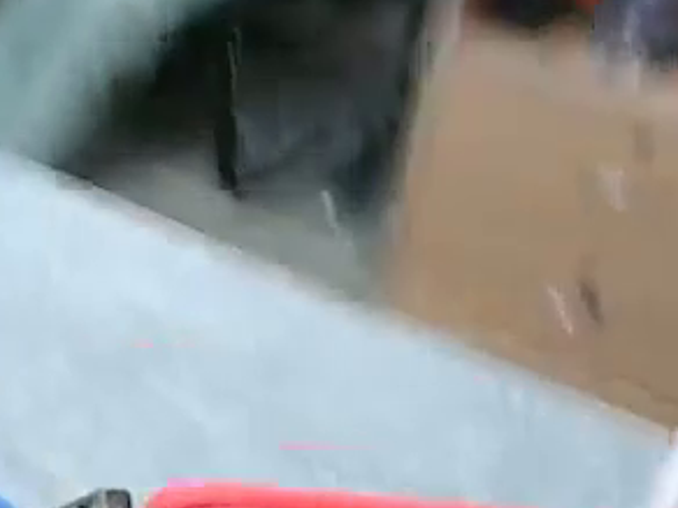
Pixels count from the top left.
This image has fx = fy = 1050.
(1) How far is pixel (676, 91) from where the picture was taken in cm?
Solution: approximately 122.6 centimeters
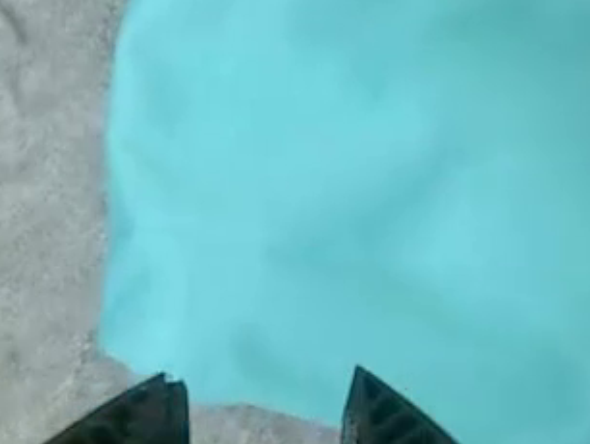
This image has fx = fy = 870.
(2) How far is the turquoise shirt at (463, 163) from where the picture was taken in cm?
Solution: approximately 23.2 centimeters
